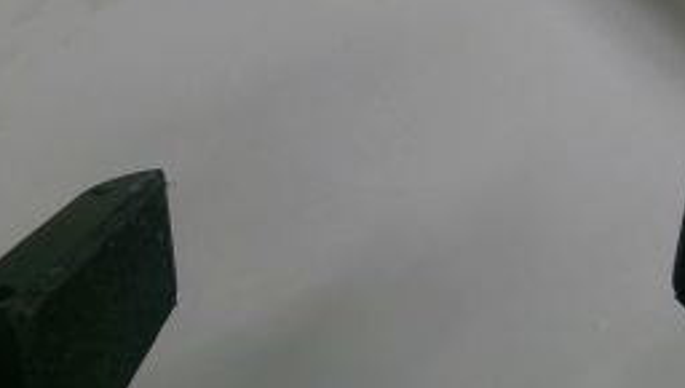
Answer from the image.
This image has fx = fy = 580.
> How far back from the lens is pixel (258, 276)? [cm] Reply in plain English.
Depth: 14.5 cm.
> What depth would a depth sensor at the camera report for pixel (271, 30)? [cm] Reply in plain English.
About 18.4 cm from the camera.
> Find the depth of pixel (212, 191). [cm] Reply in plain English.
Pixel (212, 191) sits about 15.7 cm away.
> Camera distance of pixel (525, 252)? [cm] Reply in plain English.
Close to 14.5 cm.
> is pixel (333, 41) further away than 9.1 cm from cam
Yep.
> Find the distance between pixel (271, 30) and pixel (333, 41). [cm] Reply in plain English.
They're about 2.0 cm apart.
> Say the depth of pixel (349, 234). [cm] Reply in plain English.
Looks like 14.9 cm.
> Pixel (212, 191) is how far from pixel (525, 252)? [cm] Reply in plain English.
It comes to 8.3 cm.
